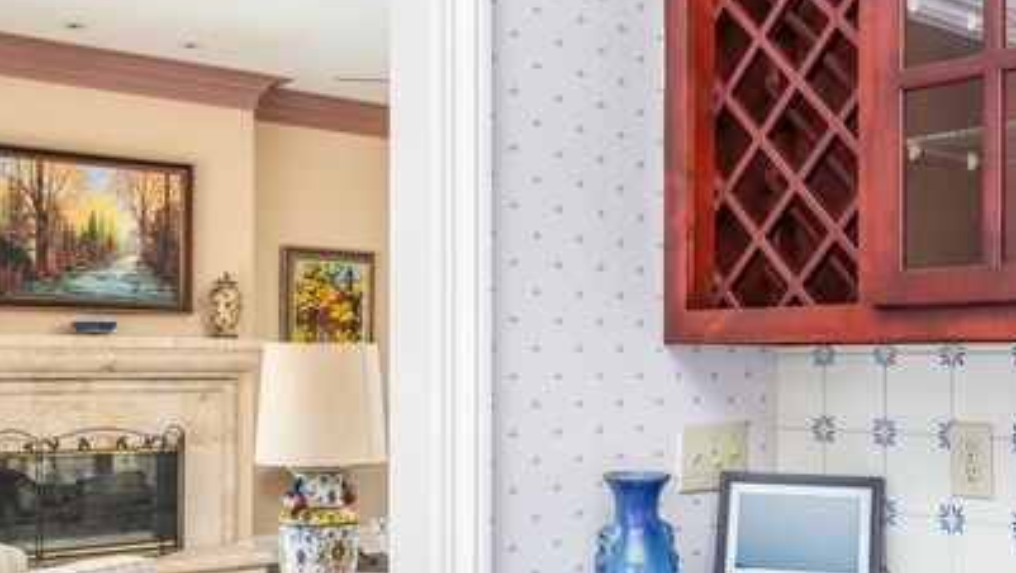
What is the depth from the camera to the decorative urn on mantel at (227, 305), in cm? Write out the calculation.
Opposite edges: (225, 273), (225, 338)
True span across the view ~ 37.4 cm
Span in pixels = 338 - 273 = 65 px
Focal length ~ 1220 px
Depth = focal length * true span / span in pixels = 1220 * 37.4 / 65 = 702.0 cm
